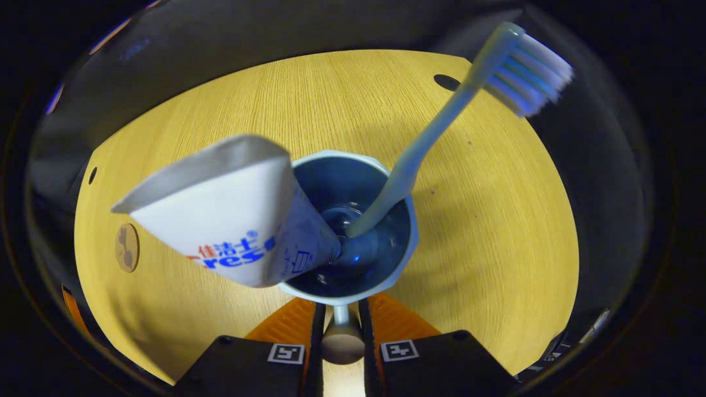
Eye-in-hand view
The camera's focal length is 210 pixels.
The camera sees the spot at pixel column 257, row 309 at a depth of 15.1 cm.
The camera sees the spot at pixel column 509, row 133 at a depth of 24.3 cm.
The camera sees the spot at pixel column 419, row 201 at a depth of 19.6 cm.
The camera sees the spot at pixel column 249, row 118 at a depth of 22.7 cm.
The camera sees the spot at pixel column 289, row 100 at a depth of 24.1 cm.
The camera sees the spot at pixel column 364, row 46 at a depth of 31.3 cm.
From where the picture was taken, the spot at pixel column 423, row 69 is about 29.0 cm away.
